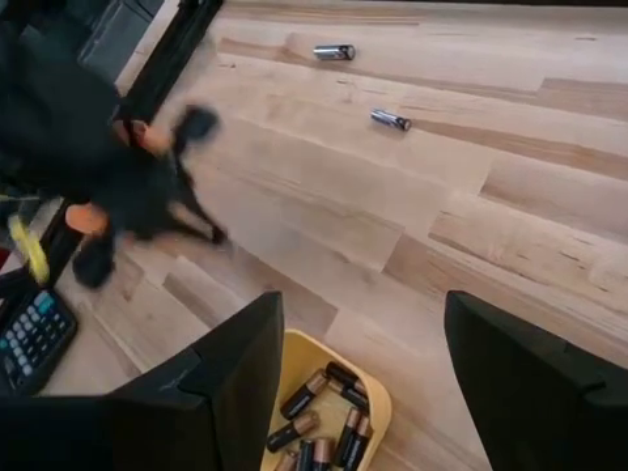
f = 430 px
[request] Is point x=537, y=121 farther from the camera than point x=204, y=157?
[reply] No
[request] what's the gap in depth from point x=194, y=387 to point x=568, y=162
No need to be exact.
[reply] 249mm
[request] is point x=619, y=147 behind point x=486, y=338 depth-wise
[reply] Yes
